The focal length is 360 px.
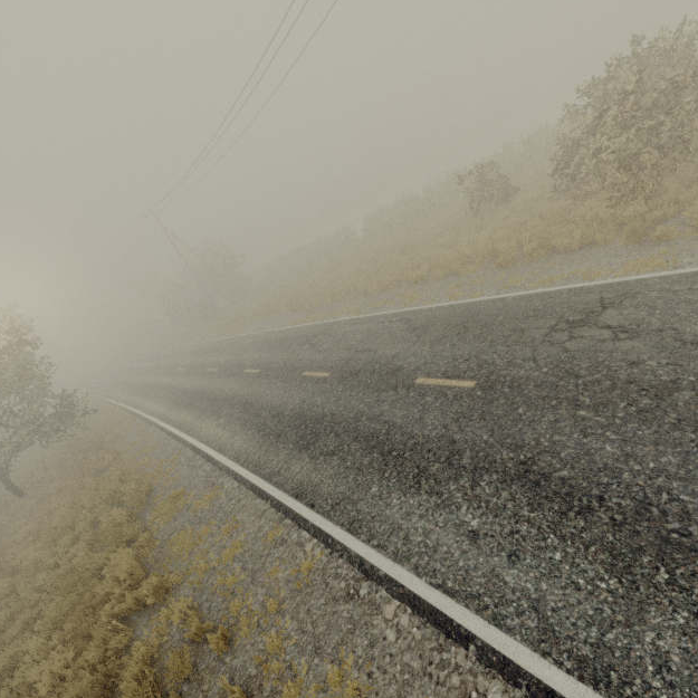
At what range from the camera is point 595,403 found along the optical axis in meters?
5.24

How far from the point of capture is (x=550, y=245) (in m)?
10.7

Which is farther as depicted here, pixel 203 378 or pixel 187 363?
pixel 187 363

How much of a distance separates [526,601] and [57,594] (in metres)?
11.5

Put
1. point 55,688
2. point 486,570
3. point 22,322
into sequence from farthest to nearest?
point 22,322
point 55,688
point 486,570

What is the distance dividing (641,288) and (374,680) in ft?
25.9

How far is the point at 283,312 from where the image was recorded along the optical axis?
22.7 metres

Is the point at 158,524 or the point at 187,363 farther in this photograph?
the point at 187,363

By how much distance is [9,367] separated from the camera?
1664 cm

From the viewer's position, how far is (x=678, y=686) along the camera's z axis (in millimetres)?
2834

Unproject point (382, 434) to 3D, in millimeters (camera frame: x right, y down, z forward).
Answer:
(684, 1748, 7261)

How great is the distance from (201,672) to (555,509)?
5.63m

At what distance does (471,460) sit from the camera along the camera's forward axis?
5.59 meters

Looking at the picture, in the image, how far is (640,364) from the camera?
5398 millimetres

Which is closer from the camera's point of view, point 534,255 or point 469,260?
point 534,255

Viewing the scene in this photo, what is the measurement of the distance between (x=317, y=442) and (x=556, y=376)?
511cm

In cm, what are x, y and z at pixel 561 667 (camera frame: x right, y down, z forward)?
(197, 295, 328)

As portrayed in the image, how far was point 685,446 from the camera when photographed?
4156mm

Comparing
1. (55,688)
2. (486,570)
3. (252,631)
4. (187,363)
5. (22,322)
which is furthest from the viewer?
(187,363)

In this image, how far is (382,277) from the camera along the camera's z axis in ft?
54.8

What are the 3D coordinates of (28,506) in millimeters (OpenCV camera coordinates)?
(-14611, 7174, 16317)

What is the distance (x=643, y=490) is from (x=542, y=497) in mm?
1059
